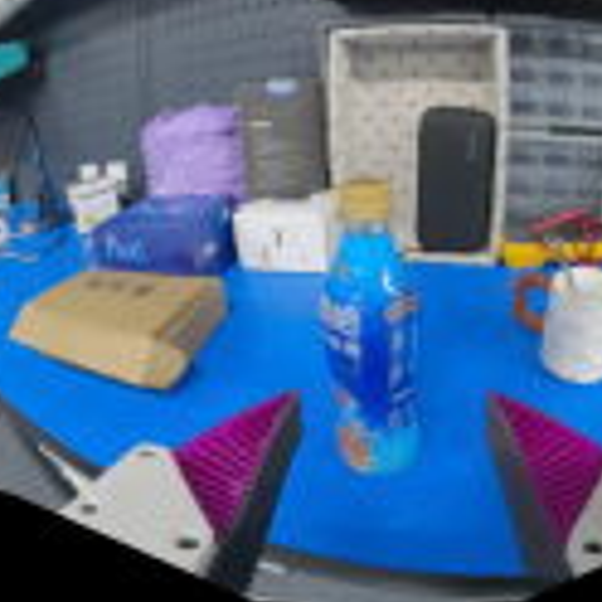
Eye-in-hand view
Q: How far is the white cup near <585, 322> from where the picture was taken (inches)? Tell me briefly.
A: Its depth is about 11.9 in.
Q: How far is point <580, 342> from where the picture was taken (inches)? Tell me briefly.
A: Its depth is about 12.3 in.
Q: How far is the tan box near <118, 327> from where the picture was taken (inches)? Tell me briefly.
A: Its depth is about 16.4 in.
